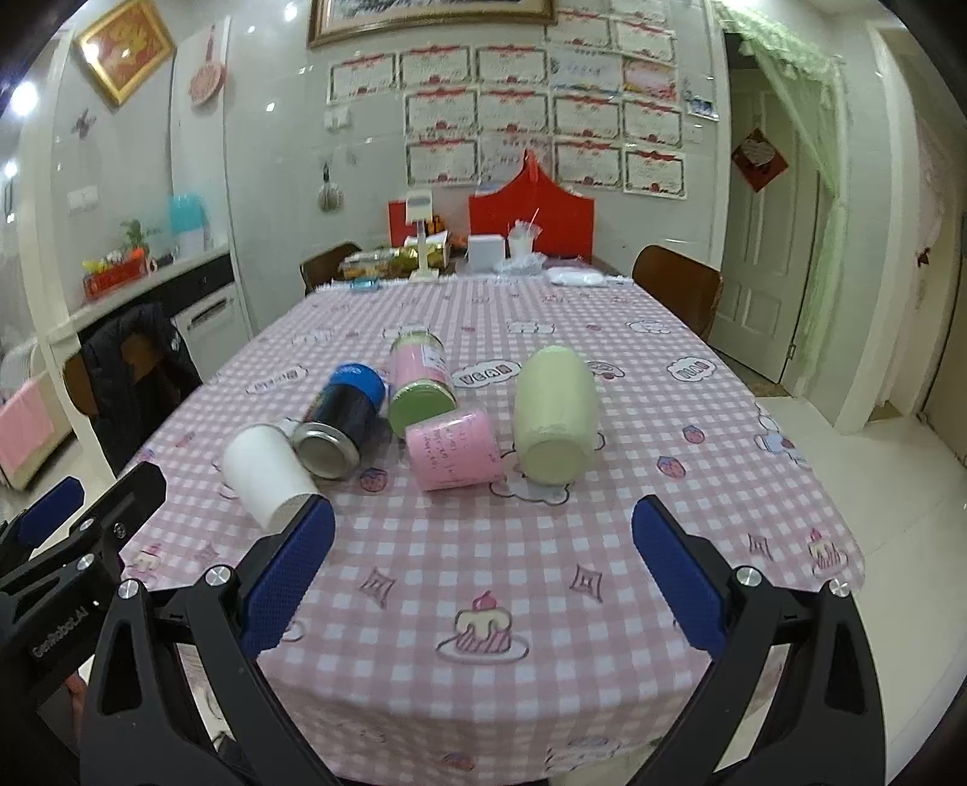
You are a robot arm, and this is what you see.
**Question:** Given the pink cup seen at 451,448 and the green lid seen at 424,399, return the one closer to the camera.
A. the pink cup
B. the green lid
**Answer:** A. the pink cup

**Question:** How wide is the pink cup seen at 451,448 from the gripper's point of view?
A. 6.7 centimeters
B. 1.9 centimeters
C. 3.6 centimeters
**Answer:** A. 6.7 centimeters

